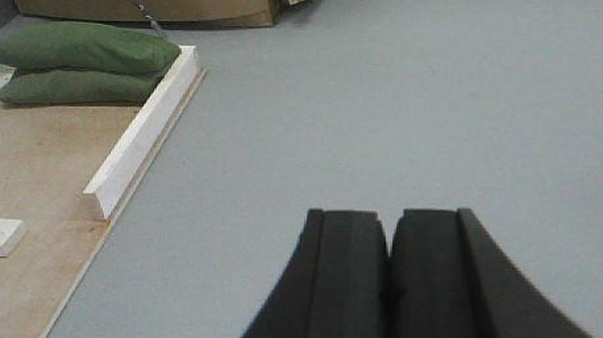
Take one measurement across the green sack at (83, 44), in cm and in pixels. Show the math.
Real size ≈ 12.5 cm
Edge pixels: (82, 68), (84, 23)
Apparent size = √((84 - 82)² + (68 - 23)²) = 45 px
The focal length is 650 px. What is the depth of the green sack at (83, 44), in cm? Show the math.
Depth = focal length · real size / apparent size = 650 · 12.5 / 45 = 180.6 cm
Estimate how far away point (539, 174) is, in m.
1.538
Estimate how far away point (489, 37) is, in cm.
213.8
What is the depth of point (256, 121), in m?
1.750
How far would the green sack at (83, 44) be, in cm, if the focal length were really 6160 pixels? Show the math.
Depth = focal length · real size / apparent size = 6160 · 12.5 / 45 = 1711.1 cm
